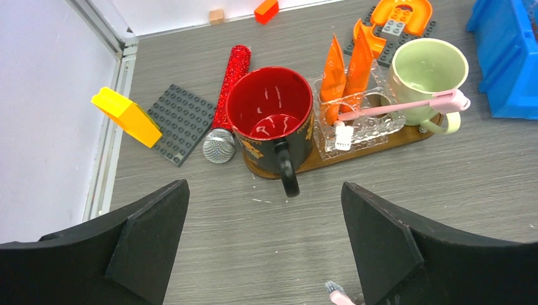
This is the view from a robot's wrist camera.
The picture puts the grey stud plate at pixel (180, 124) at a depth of 487 mm.
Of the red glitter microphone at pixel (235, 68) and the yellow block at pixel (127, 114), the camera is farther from the red glitter microphone.
